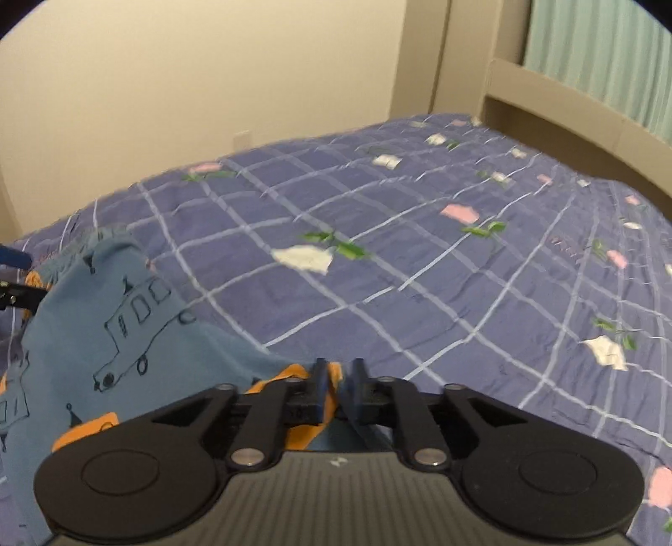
Question: which one is more distant the spot at pixel <182, 156> or the spot at pixel <324, 182>
Answer: The spot at pixel <182, 156>

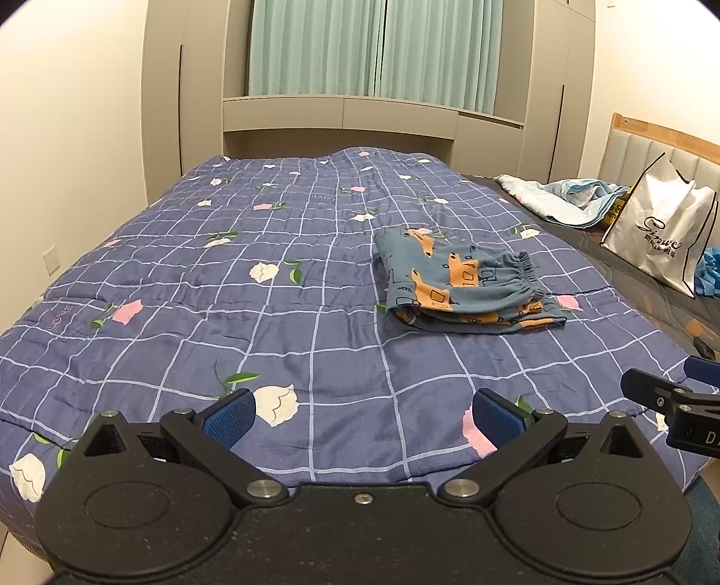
Question: which one is more distant the spot at pixel <240, 213> or the spot at pixel <317, 268>
Answer: The spot at pixel <240, 213>

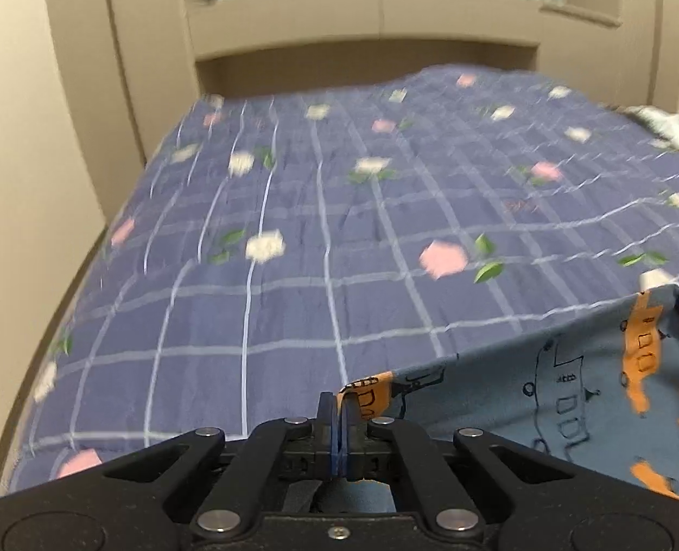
Question: which one is more distant the spot at pixel <545, 294> or the spot at pixel <394, 34>
Answer: The spot at pixel <394, 34>

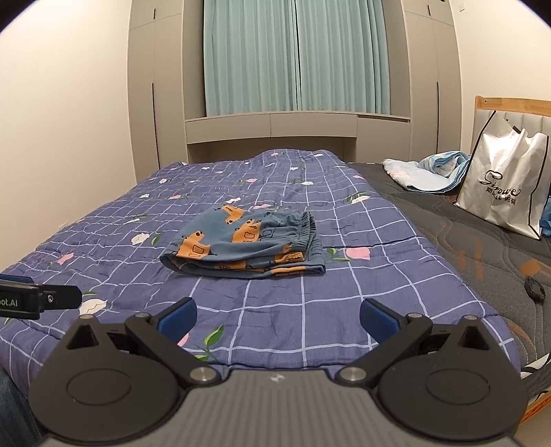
Question: which one is more distant the spot at pixel <115, 77> or the spot at pixel <459, 278>
Answer: The spot at pixel <115, 77>

